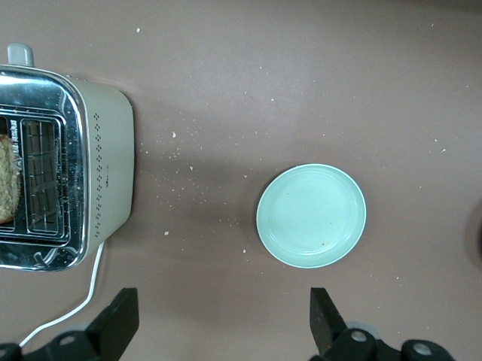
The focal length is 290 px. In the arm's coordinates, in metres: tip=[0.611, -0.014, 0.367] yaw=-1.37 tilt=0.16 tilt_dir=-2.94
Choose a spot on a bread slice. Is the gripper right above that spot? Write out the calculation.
Bread slice: at (9, 171)
Going straight down, the gripper lands at: (237, 168)
Gap right in the picture ≈ -0.266 m
Gap up in the picture ≈ 0.038 m
Picture right, in the arm's axes = (cos(yaw), sin(yaw)) = (cos(-1.37), sin(-1.37)) = (0.199, -0.980)
Picture up, in the arm's axes = (-sin(yaw), cos(yaw)) = (0.980, 0.199)
Move = gap right * picture right + gap up * picture up = -0.266 * (0.199, -0.980) + 0.038 * (0.980, 0.199) = (-0.016, 0.268) m
Goal = tip + move = (0.611, -0.014) + (-0.016, 0.268) = (0.595, 0.254) m
Length of the move = sqrt((-0.016)^2 + 0.268^2) = 0.268 m
Lined up (within 0.02 m)? 0.268 >= 0.02, so no
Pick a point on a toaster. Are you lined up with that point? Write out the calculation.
Toaster: at (68, 125)
Going straight down, the gripper lands at: (237, 168)
Gap right in the picture ≈ -0.186 m
Gap up in the picture ≈ 0.089 m
Picture right, in the arm's axes = (cos(yaw), sin(yaw)) = (cos(-1.37), sin(-1.37)) = (0.199, -0.980)
Picture up, in the arm's axes = (-sin(yaw), cos(yaw)) = (0.980, 0.199)
Move = gap right * picture right + gap up * picture up = -0.186 * (0.199, -0.980) + 0.089 * (0.980, 0.199) = (0.050, 0.200) m
Goal = tip + move = (0.611, -0.014) + (0.050, 0.200) = (0.661, 0.186) m
Length of the move = sqrt(0.050^2 + 0.200^2) = 0.206 m
Lined up (within 0.02 m)? 0.206 >= 0.02, so no
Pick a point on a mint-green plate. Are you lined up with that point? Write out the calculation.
Mint-green plate: at (312, 210)
Going straight down, the gripper lands at: (237, 168)
Gap right in the picture ≈ 0.136 m
Gap up in the picture ≈ -0.080 m
Picture right, in the arm's axes = (cos(yaw), sin(yaw)) = (cos(-1.37), sin(-1.37)) = (0.199, -0.980)
Picture up, in the arm's axes = (-sin(yaw), cos(yaw)) = (0.980, 0.199)
Move = gap right * picture right + gap up * picture up = 0.136 * (0.199, -0.980) + (-0.080) * (0.980, 0.199) = (-0.051, -0.149) m
Goal = tip + move = (0.611, -0.014) + (-0.051, -0.149) = (0.560, -0.163) m
Length of the move = sqrt((-0.051)^2 + (-0.149)^2) = 0.157 m
Lined up (within 0.02 m)? 0.157 >= 0.02, so no
